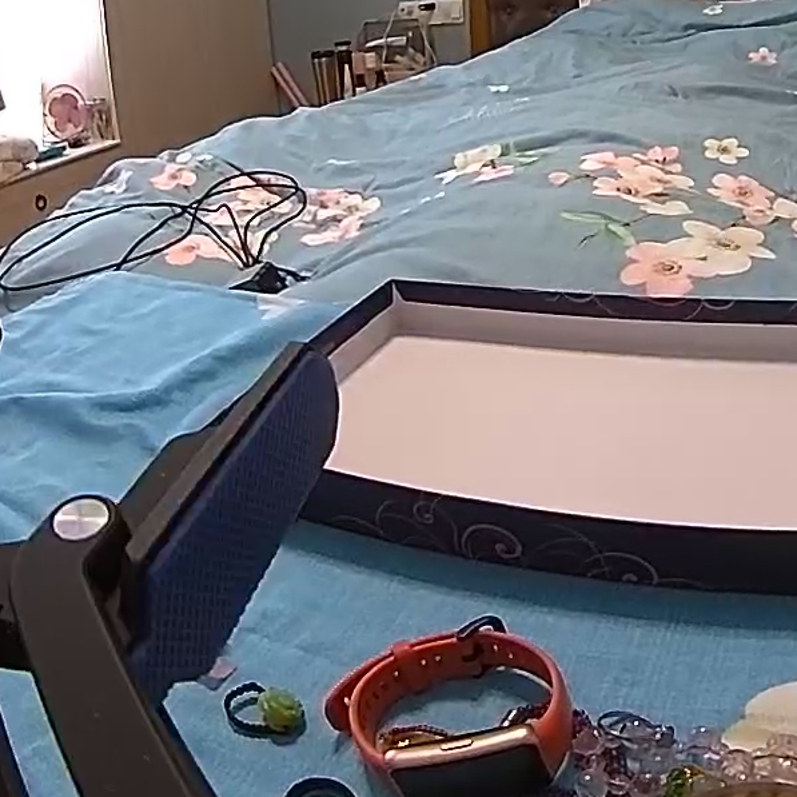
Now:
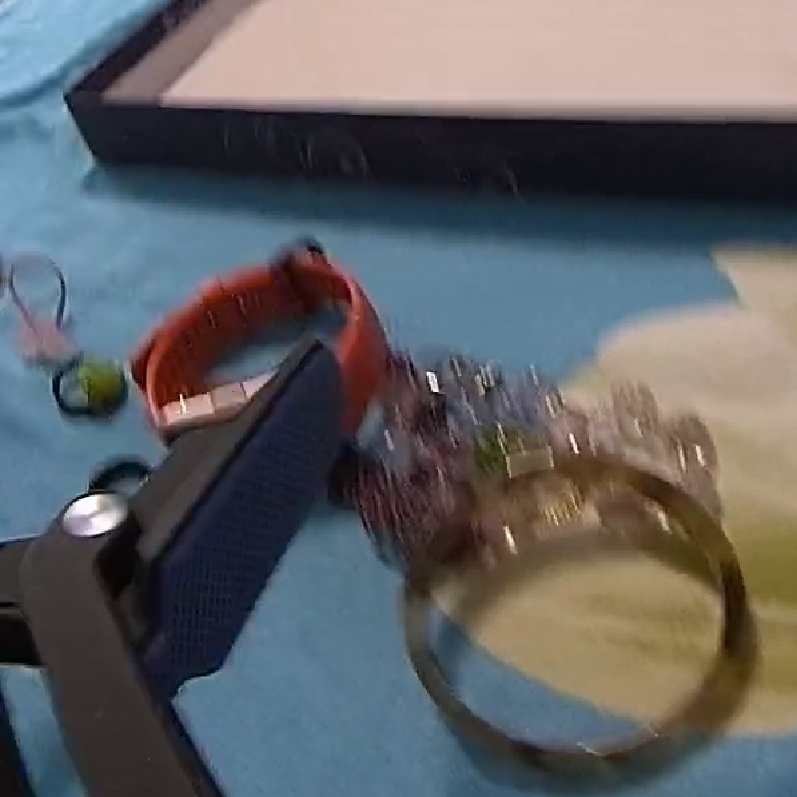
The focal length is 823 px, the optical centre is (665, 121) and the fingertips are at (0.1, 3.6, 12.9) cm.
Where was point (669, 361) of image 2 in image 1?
out of view
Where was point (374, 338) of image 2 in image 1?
[565, 704]
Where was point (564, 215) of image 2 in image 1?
[698, 602]
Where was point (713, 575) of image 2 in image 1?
out of view
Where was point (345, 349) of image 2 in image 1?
[546, 714]
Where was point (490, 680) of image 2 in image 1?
out of view
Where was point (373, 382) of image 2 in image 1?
[567, 737]
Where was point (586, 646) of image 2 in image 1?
out of view
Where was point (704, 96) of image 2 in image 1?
out of view
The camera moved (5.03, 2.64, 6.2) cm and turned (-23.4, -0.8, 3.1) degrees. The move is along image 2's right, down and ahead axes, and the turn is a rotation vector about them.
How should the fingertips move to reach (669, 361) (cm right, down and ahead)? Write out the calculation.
In image 1: out of view, so can't triangulate
Depth ≈ 18.6 cm
Right of the camera ≈ 0.1 cm
Down from the camera ≈ 5.6 cm
Offset = (right, down, depth) − fingertips = (0.1, 5.6, 18.6) − (0.1, 3.6, 12.9) = (0.0, 2.0, 5.7) cm
Would the fingertips close on that exact spot? no
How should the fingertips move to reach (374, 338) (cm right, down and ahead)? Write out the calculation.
In image 1: (565, 704)
Lens distortion: large, but it mostly cancels out here
With the camera's turn undone = (565, 704) rotated by (23.4, 0.8, -3.1) degrees = (611, 298)
Shift in x = 611 − 374 = 237 px
Pixels from centre = 611 − 665 = -54 px
Depth = (focal length × move right − pixels from centre × move ahead) / shift = (823 × 5.03 − (-54) × 6.2) / 237 = (4139.69 − (-334.8)) / 237 = 4474.49 / 237 = 18.9 cm
Right of the camera ≈ -7.2 cm
Down from the camera ≈ 5.4 cm
Offset = (right, down, depth) − fingertips = (-7.2, 5.4, 18.9) − (0.1, 3.6, 12.9) = (-7.3, 1.8, 6.0) cm
Would the fingertips close on that exact spot? no
